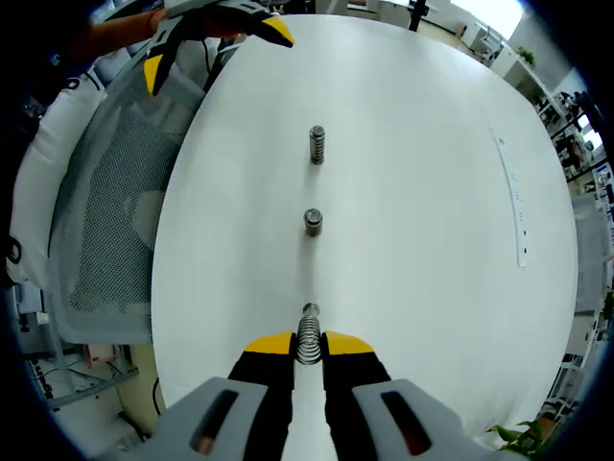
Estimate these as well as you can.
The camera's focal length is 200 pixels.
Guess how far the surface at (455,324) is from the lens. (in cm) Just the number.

19.4

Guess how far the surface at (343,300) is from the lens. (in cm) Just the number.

20.5

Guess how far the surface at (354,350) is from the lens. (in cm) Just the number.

8.2

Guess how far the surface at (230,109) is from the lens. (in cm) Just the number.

25.2

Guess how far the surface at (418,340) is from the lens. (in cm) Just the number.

19.3

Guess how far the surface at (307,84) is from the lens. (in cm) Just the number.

25.7

